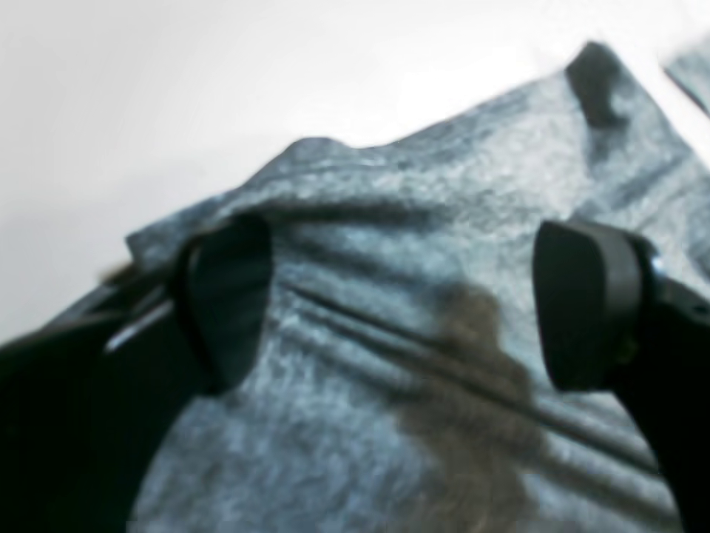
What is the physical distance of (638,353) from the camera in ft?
0.218

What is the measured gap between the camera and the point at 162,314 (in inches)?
2.85

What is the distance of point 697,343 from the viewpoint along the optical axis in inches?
2.19

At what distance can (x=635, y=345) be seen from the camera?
0.218 ft

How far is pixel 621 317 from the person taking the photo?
6.5 cm

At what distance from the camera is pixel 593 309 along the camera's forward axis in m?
0.068

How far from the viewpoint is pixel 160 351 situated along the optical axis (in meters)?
0.072

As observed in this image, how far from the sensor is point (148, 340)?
6.9 centimetres

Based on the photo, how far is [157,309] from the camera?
0.072m

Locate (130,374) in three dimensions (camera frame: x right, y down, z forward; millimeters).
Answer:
(-34, 17, 66)
